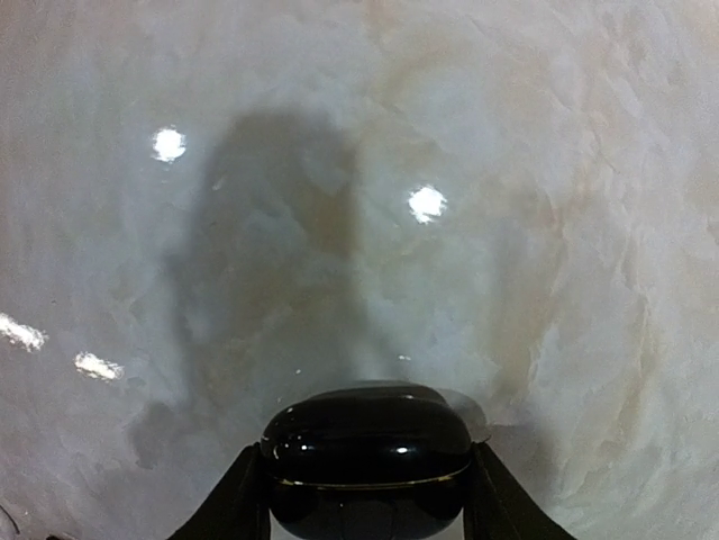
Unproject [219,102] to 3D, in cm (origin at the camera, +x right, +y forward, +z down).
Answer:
(-3.6, 8.6, -4.1)

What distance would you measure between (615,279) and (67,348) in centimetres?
16.9

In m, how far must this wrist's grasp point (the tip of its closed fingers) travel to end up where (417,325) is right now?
0.04

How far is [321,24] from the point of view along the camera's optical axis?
3.26 inches

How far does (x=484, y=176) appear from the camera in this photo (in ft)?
0.29

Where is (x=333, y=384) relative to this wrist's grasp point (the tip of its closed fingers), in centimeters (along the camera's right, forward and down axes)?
(-0.9, 0.5, -2.2)

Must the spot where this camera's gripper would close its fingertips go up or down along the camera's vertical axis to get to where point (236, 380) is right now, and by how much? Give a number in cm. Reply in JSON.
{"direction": "up", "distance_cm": 2.2}

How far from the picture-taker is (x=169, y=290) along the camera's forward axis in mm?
93

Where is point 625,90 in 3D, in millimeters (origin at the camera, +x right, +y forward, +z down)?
(77, 85, -52)

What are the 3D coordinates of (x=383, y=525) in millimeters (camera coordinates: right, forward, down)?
(6, 84, 66)

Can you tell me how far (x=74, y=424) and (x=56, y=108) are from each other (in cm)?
10.5

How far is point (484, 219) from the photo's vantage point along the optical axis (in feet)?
0.30

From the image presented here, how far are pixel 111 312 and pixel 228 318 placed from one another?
38mm

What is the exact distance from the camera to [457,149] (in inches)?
3.49

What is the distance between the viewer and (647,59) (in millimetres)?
83

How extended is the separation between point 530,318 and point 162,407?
0.11 m

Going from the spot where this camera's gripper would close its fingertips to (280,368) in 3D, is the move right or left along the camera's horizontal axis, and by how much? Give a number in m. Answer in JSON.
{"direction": "left", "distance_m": 0.022}

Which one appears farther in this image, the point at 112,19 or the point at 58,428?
the point at 58,428

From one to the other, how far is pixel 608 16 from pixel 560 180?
58 mm

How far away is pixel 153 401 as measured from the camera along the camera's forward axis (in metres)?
0.10

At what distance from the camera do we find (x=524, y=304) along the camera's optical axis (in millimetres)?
95

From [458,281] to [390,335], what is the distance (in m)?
0.02

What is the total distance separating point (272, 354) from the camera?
9.6cm

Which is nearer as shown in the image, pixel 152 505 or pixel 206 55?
pixel 206 55
